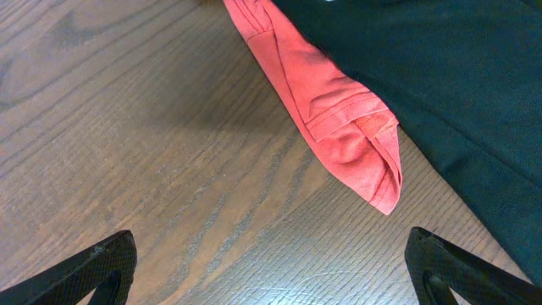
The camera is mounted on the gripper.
(1) Distance from camera: which is greater, the spot at (367, 160) or the spot at (198, 52)?
A: the spot at (367, 160)
B: the spot at (198, 52)
Solution: B
(2) Range to the spot at (38, 169)?
A: 1010 millimetres
B: 502 millimetres
C: 249 millimetres
D: 2034 millimetres
Solution: C
(3) In this picture, how far from the camera is the spot at (190, 176)?
A: 660 millimetres
B: 238 millimetres
C: 397 millimetres
Solution: B
(4) Tell me how far into the scene the spot at (145, 135) sits, measured from the camera.
A: 160 millimetres
B: 247 millimetres
Solution: B
